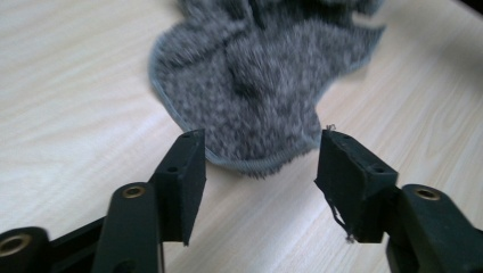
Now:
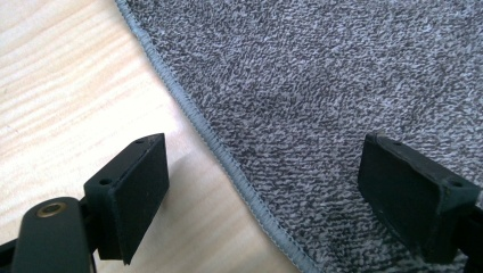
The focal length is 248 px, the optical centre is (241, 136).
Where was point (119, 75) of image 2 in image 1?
[48, 83]
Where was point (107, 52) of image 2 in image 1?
[37, 67]
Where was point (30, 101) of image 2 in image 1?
out of view
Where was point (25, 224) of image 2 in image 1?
on the gripper
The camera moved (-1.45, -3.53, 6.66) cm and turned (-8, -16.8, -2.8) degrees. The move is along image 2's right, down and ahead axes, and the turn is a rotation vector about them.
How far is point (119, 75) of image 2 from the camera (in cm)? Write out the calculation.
Same point in image 1: (48, 83)
Lens distortion: small
With the camera's turn undone = (48, 83) rotated by (8, 16.8, 2.8) degrees = (144, 50)
Shift in x = 144 − 119 = 25 px
Pixels from centre = 144 − 241 = -97 px
Depth = (focal length × move right − pixels from centre × move ahead) ÷ shift = (248 × (-1.45) − (-97) × 6.66) ÷ 25 = (-359.6 − (-646.02)) ÷ 25 = 286.42 ÷ 25 = 11.5 cm
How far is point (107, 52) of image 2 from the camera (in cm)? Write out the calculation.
Same point in image 1: (37, 67)
Lens distortion: small
With the camera's turn undone = (37, 67) rotated by (8, 16.8, 2.8) degrees = (135, 36)
Shift in x = 135 − 107 = 28 px
Pixels from centre = 135 − 241 = -106 px
Depth = (focal length × move right − pixels from centre × move ahead) ÷ shift = (248 × (-1.45) − (-106) × 6.66) ÷ 28 = (-359.6 − (-705.96)) ÷ 28 = 346.36 ÷ 28 = 12.4 cm
